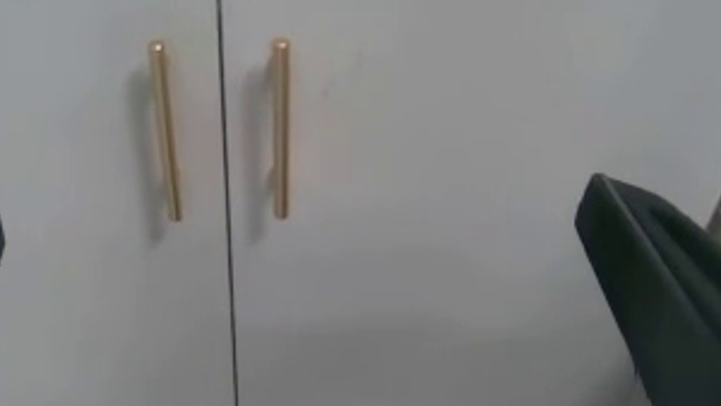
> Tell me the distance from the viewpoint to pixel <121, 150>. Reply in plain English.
The camera is separated from pixel <121, 150> by 57.9 centimeters.
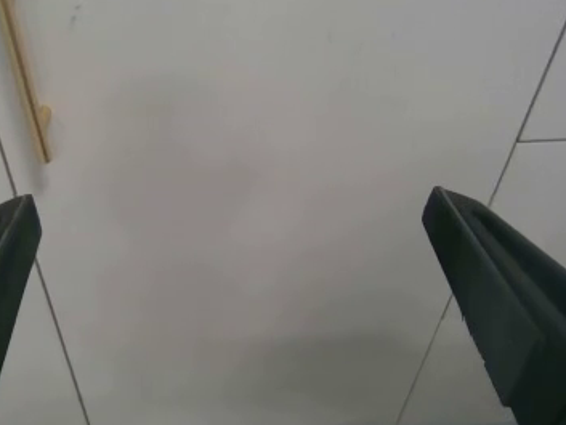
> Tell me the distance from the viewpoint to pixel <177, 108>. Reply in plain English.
The camera is separated from pixel <177, 108> by 37.2 centimeters.
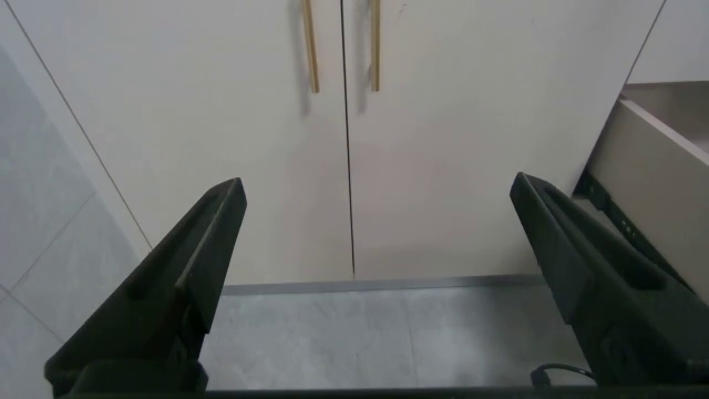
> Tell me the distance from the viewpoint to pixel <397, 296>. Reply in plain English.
The camera is separated from pixel <397, 296> by 92.6 centimeters.
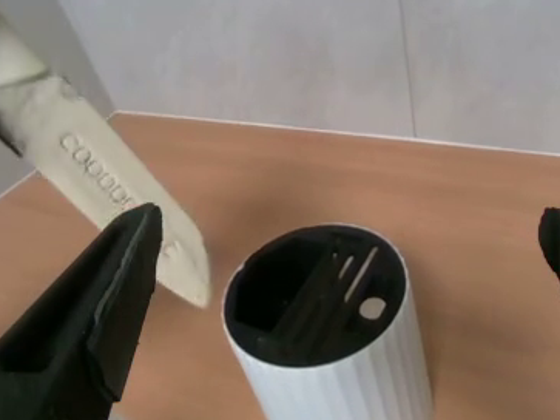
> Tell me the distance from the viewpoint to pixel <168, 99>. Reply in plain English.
The camera is separated from pixel <168, 99> by 119.0 centimeters.
